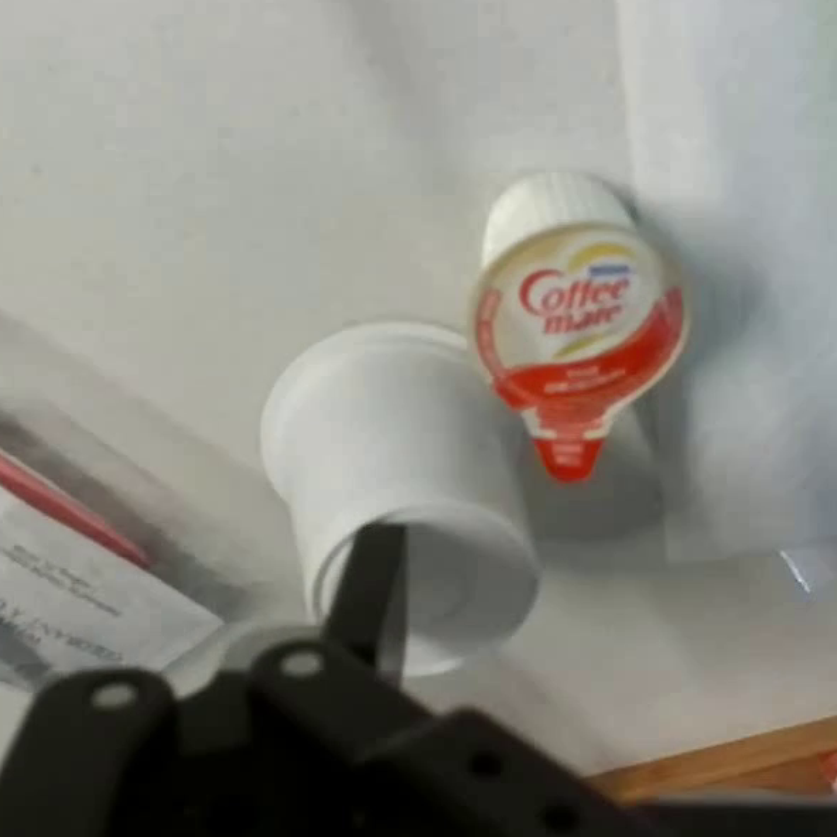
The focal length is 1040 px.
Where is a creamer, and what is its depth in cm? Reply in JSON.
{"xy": [580, 313], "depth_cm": 15.8}
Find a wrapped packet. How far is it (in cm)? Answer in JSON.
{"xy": [12, 554], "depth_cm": 18.8}
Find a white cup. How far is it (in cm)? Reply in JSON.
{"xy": [388, 470], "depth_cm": 15.8}
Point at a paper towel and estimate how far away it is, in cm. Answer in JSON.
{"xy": [789, 371], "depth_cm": 20.4}
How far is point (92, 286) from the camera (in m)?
0.170
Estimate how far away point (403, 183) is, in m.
0.170
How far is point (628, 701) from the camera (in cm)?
25.8
